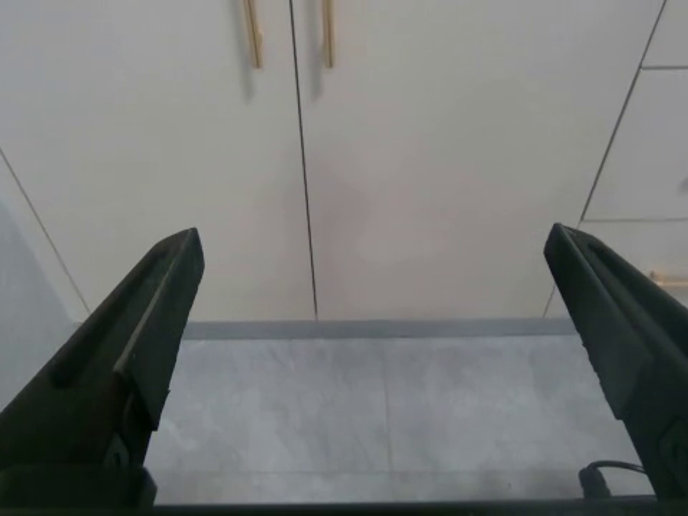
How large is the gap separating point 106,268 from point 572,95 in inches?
29.30

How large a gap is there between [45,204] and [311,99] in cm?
42.5

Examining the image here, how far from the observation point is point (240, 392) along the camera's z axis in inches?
35.11

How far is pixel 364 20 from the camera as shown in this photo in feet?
1.72

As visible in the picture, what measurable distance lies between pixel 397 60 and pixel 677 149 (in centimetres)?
43.1

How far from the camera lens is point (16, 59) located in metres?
0.54

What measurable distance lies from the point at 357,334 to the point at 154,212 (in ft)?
1.55

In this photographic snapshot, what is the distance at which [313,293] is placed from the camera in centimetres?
83.0

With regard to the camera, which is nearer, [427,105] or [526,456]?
[427,105]

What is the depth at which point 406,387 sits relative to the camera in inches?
35.12

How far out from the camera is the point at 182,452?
811 mm

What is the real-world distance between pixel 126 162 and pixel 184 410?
0.48 meters

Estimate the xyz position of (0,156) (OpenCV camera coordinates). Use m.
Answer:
(-0.464, -0.137, 0.617)

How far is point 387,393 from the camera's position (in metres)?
0.89

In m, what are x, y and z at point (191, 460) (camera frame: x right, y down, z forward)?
(-0.265, 0.354, 0.799)

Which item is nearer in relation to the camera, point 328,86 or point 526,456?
point 328,86

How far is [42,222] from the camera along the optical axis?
0.69m

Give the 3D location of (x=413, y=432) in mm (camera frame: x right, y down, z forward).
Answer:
(127, 314, 832)

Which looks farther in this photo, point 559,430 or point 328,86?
point 559,430

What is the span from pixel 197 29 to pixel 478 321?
710 mm

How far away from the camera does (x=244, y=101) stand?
1.915 feet
